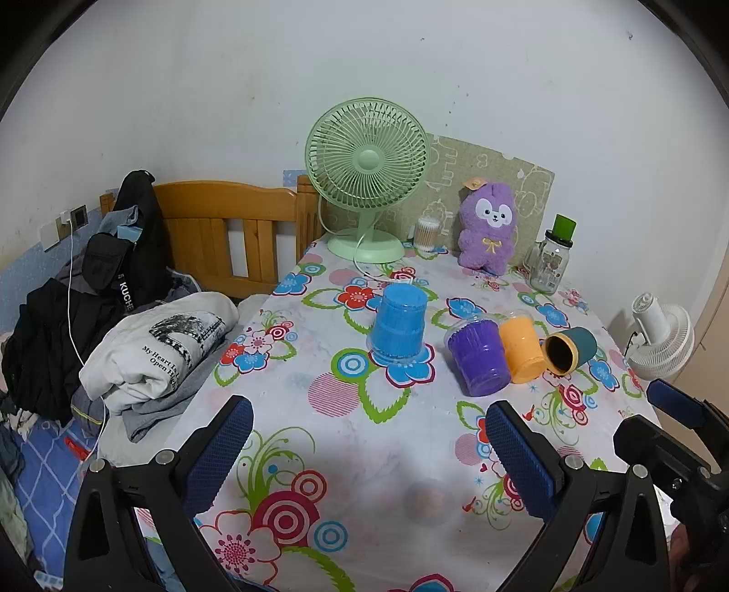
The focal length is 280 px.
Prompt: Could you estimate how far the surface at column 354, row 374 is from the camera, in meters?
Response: 0.324

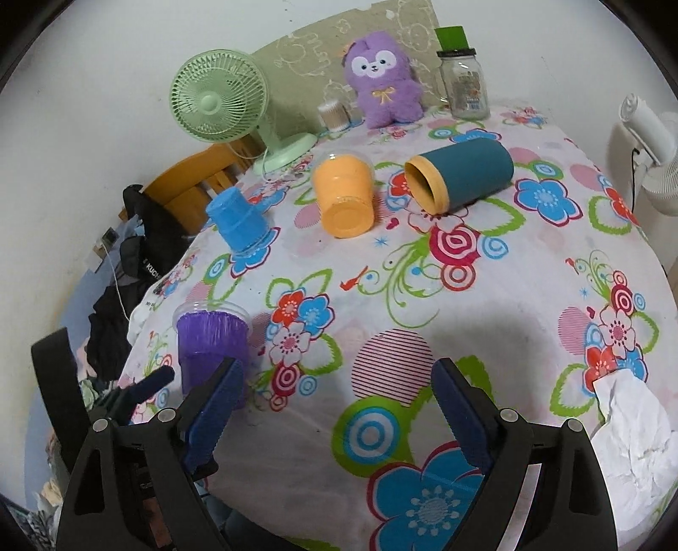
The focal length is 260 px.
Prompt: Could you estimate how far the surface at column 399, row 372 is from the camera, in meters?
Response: 0.170

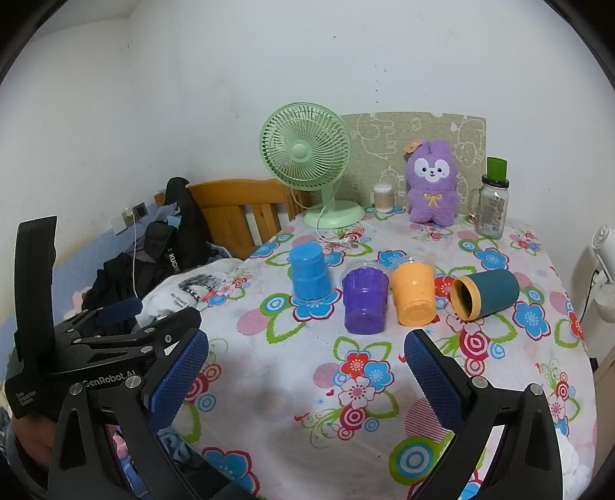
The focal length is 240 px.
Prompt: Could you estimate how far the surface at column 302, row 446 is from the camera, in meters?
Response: 0.192

